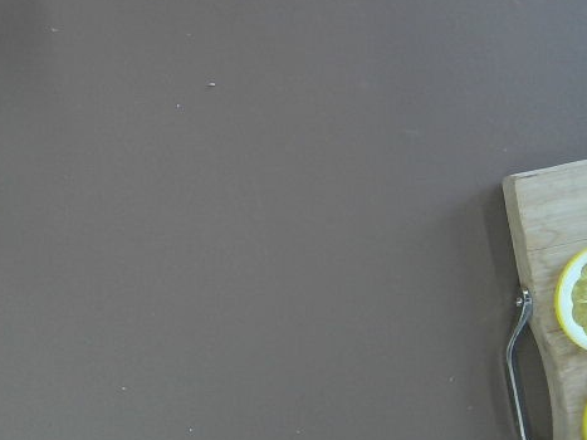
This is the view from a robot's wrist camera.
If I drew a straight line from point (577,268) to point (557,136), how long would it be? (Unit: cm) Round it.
Close to 7 cm.

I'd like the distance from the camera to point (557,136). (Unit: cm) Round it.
Approximately 33 cm.

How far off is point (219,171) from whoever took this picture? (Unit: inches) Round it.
Somewhere near 13 in.

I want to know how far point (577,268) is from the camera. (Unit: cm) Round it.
It's 32 cm away.

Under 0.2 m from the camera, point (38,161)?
no

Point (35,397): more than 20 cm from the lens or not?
yes

